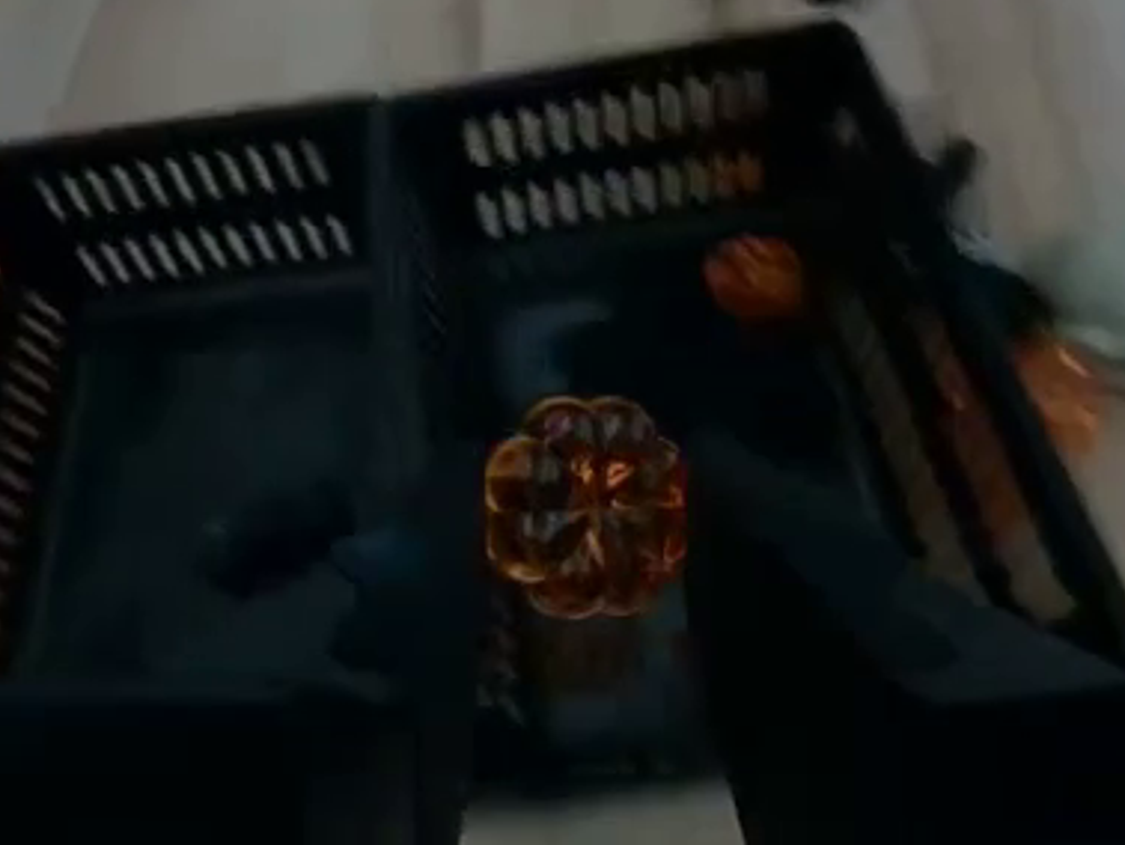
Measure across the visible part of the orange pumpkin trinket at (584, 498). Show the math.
True size ≈ 2.2 cm
Edges: (584, 400), (584, 617)
Size in the image = 617 − 400 = 217 px
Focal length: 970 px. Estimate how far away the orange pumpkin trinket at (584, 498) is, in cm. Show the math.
Distance = focal length × true size ÷ size in the image = 970 × 2.2 ÷ 217 = 9.8 cm
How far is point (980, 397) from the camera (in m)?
0.178
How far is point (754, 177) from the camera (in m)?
0.250
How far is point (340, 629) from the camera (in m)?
0.064
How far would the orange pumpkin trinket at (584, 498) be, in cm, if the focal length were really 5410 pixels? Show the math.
Distance = focal length × true size ÷ size in the image = 5410 × 2.2 ÷ 217 = 54.8 cm
